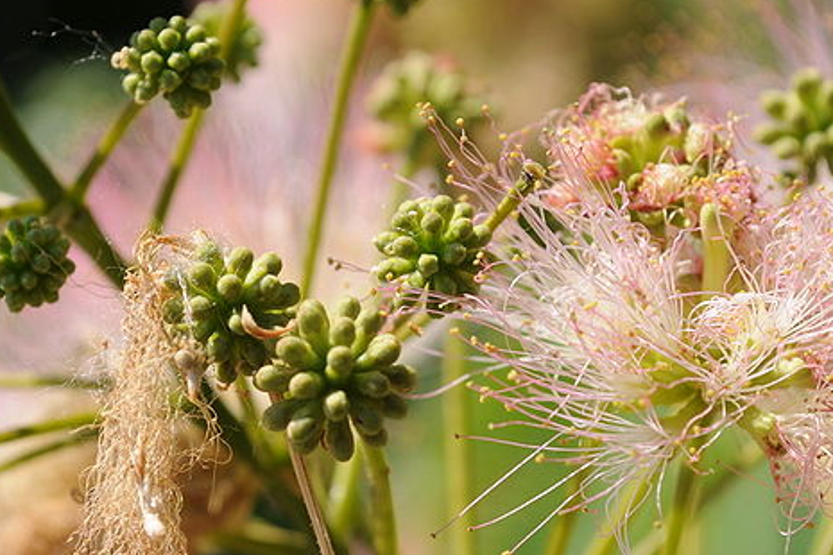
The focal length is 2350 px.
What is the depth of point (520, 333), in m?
0.20
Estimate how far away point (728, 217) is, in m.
0.19
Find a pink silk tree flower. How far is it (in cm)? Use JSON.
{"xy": [679, 323], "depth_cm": 19.1}
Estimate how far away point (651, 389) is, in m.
0.19
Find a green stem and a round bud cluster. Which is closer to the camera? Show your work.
Green stem: pixel (461, 498), depth ≈ 22.9 cm
Round bud cluster: pixel (651, 162), depth ≈ 19.7 cm
Compare the depths: 19.7 < 22.9
Answer: round bud cluster
